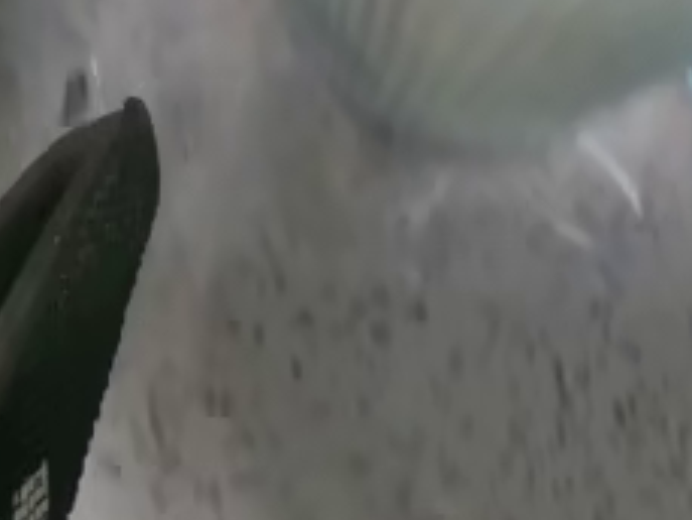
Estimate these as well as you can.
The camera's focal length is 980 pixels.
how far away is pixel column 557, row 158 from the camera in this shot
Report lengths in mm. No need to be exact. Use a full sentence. The distance between the lens and pixel column 557, row 158 is 182 millimeters.
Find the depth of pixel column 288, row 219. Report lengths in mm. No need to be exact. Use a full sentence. Pixel column 288, row 219 lies at roughly 175 millimeters from the camera.
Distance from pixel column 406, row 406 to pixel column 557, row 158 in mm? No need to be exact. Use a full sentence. Going straight from pixel column 557, row 158 to pixel column 406, row 406 covers 54 millimeters.
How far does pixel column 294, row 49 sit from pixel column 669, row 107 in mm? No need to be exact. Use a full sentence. From pixel column 669, row 107 to pixel column 294, row 49 it is 73 millimeters.
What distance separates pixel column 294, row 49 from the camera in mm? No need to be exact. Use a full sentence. The distance between the lens and pixel column 294, row 49 is 180 millimeters.
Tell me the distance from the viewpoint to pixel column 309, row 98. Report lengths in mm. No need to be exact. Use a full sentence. The z-distance from the camera to pixel column 309, row 98 is 178 millimeters.
